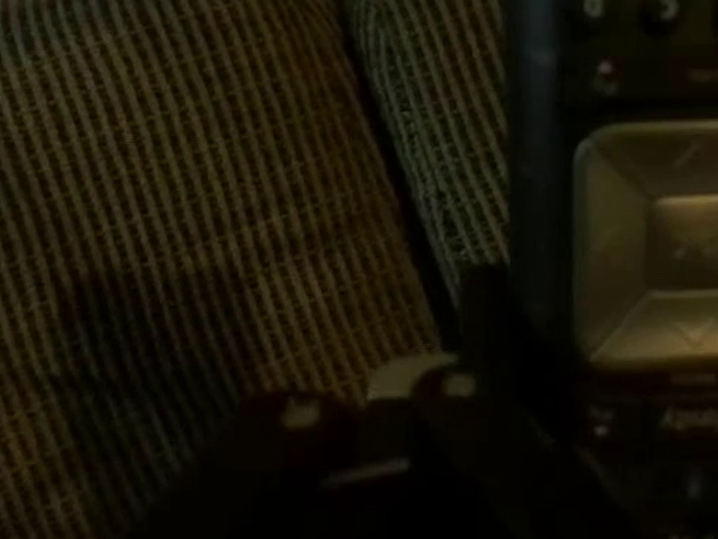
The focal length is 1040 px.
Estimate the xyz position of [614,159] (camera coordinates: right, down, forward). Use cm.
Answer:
(3.3, -1.4, 13.2)

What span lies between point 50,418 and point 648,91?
0.810 feet

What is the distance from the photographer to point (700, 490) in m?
0.140

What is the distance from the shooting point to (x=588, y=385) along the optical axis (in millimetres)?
139

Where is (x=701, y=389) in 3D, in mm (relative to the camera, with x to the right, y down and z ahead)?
(47, 16, 138)

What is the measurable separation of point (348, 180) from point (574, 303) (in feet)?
0.685

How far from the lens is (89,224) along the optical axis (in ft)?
1.081

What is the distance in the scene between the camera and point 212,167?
1.094 feet

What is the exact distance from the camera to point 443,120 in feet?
1.086

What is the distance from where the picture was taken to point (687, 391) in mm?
138

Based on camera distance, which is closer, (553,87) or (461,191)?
(553,87)

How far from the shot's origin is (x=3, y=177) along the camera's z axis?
1.080 ft

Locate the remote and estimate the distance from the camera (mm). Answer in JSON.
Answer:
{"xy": [691, 246], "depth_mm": 135}

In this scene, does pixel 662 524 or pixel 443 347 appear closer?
pixel 662 524

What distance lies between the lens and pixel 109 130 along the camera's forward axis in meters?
0.331

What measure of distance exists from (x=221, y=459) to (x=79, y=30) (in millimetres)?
251

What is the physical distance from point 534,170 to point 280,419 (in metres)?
0.047
